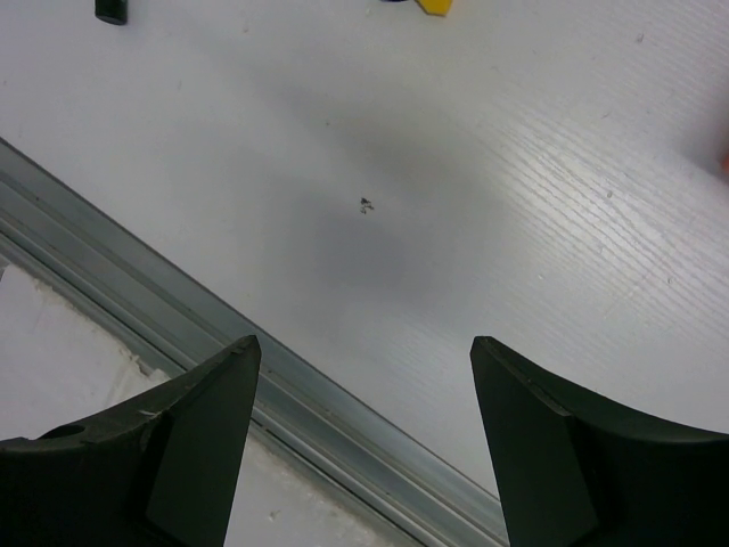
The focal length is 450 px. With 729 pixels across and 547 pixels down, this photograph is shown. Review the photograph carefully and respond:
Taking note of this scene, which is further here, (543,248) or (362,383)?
(362,383)

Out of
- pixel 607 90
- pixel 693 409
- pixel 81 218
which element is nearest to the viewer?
pixel 607 90

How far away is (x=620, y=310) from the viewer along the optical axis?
258 mm

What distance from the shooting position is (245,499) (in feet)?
1.142

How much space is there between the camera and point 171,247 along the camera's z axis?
1.048 feet

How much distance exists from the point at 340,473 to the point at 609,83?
11.98 inches

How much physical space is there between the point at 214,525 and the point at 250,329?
0.220 m

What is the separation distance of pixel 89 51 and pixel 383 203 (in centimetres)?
22.7

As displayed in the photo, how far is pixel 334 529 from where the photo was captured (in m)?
0.333

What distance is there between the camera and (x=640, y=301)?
0.254 m

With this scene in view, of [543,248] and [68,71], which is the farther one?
[68,71]

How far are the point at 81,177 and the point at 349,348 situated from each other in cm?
23.2

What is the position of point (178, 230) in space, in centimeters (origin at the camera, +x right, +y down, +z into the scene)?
(-13.5, -3.2, 31.5)

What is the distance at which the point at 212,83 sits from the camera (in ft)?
0.935

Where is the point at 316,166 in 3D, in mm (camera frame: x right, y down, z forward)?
(-34, -69, 281)

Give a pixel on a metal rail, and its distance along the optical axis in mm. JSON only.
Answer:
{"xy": [342, 410], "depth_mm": 317}

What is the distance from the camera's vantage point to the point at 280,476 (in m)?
0.336

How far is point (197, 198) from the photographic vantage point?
306 millimetres
